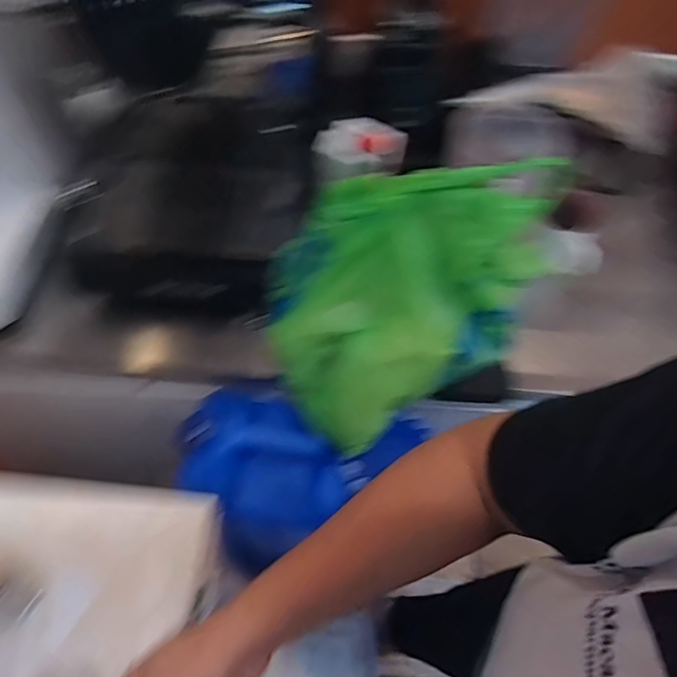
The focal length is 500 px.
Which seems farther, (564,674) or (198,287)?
(198,287)

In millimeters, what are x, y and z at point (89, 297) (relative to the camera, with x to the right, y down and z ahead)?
(-352, -57, 712)

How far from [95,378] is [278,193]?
1.267ft

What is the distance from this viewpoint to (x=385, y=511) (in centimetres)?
36.5

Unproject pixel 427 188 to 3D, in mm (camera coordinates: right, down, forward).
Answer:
(80, -134, 451)

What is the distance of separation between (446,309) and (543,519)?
234 millimetres

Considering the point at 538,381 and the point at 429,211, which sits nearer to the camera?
the point at 429,211

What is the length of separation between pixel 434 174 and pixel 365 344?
0.19 meters

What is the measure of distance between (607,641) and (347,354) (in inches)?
14.41

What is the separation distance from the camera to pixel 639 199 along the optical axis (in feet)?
2.83

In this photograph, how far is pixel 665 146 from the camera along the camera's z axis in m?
0.74

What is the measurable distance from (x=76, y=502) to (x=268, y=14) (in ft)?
1.71

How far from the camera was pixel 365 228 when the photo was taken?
491mm

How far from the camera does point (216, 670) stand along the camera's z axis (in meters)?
0.31

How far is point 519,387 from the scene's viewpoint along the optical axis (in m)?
0.69

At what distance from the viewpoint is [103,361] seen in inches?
29.18

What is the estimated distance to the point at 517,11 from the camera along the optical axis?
71.6 centimetres

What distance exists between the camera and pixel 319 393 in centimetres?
58.9

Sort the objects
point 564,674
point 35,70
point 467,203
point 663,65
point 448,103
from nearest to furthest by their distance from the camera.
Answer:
1. point 564,674
2. point 467,203
3. point 35,70
4. point 448,103
5. point 663,65

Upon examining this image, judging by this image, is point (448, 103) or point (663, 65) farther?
point (663, 65)

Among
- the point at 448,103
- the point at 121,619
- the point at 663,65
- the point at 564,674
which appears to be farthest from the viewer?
the point at 663,65

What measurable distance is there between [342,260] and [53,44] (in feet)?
1.46

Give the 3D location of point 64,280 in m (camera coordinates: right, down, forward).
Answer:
(-0.380, -0.081, 0.700)
